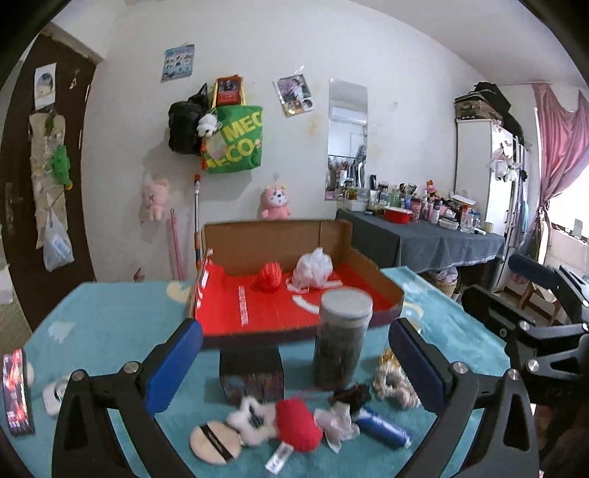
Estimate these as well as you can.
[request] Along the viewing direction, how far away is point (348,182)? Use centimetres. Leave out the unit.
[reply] 146.0
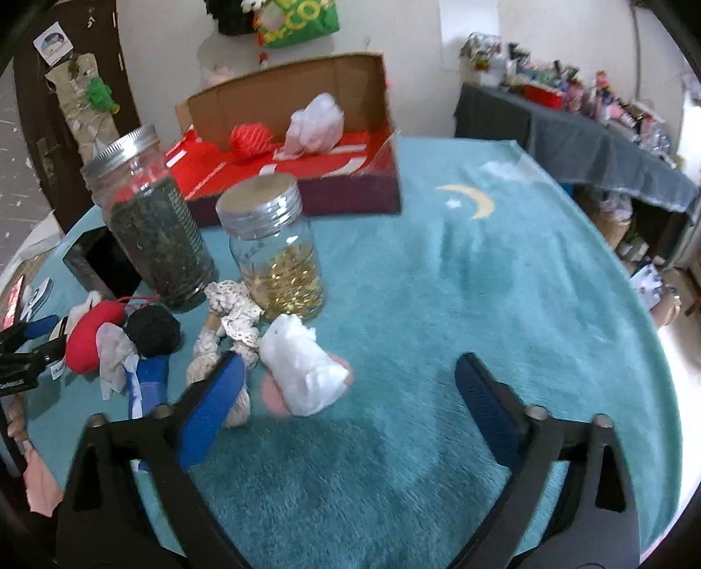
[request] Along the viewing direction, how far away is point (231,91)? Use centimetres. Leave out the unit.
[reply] 34.9
